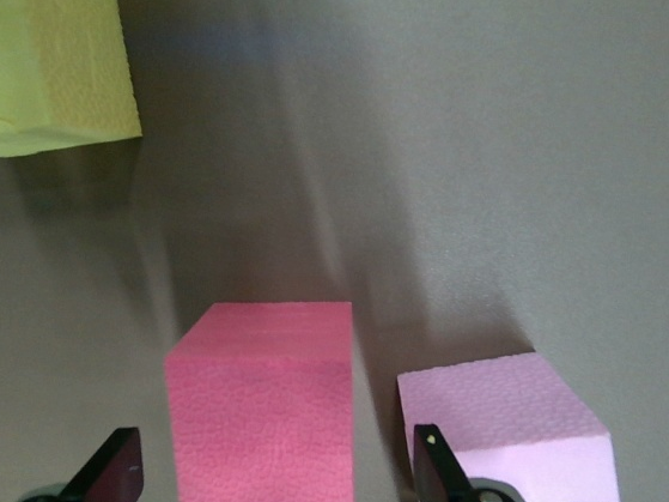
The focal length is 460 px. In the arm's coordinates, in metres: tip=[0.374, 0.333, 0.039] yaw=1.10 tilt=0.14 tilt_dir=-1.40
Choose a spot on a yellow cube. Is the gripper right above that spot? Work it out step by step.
Yellow cube: at (25, 64)
Where the gripper would land: (278, 431)
Gap right in the image ≈ -0.068 m
Gap up in the image ≈ 0.123 m
Image right, in the arm's axes = (cos(yaw), sin(yaw)) = (cos(1.10), sin(1.10)) = (0.454, 0.891)
Image up, in the arm's axes = (-sin(yaw), cos(yaw)) = (-0.891, 0.454)
Move = gap right · image right + gap up · image up = -0.068 · (0.454, 0.891) + 0.123 · (-0.891, 0.454) = (-0.140, -0.005) m
New position = tip + move = (0.374, 0.333) + (-0.140, -0.005) = (0.234, 0.328) m
Length of the move = √((-0.140)² + (-0.005)²) = 0.140 m
Lined up (within 0.02 m)? 0.140 ≥ 0.02, so no
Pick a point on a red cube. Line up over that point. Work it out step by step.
Red cube: at (261, 410)
Where the gripper would land: (278, 431)
Gap right in the image ≈ 0.000 m
Gap up in the image ≈ 0.022 m
Image right, in the arm's axes = (cos(yaw), sin(yaw)) = (cos(1.10), sin(1.10)) = (0.454, 0.891)
Image up, in the arm's axes = (-sin(yaw), cos(yaw)) = (-0.891, 0.454)
Move = gap right · image right + gap up · image up = 0.000 · (0.454, 0.891) + 0.022 · (-0.891, 0.454) = (-0.020, 0.010) m
New position = tip + move = (0.374, 0.333) + (-0.020, 0.010) = (0.354, 0.343) m
Length of the move = √((-0.020)² + 0.010²) = 0.022 m
Lined up before moving (within 0.02 m)? 0.022 ≥ 0.02, so no
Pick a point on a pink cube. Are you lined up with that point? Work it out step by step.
Pink cube: at (505, 423)
Where the gripper would land: (278, 431)
Gap right in the image ≈ 0.076 m
Gap up in the image ≈ 0.009 m
Image right, in the arm's axes = (cos(yaw), sin(yaw)) = (cos(1.10), sin(1.10)) = (0.454, 0.891)
Image up, in the arm's axes = (-sin(yaw), cos(yaw)) = (-0.891, 0.454)
Move = gap right · image right + gap up · image up = 0.076 · (0.454, 0.891) + 0.009 · (-0.891, 0.454) = (0.026, 0.072) m
New position = tip + move = (0.374, 0.333) + (0.026, 0.072) = (0.400, 0.405) m
Length of the move = √(0.026² + 0.072²) = 0.077 m
Lined up (within 0.02 m)? 0.077 ≥ 0.02, so no
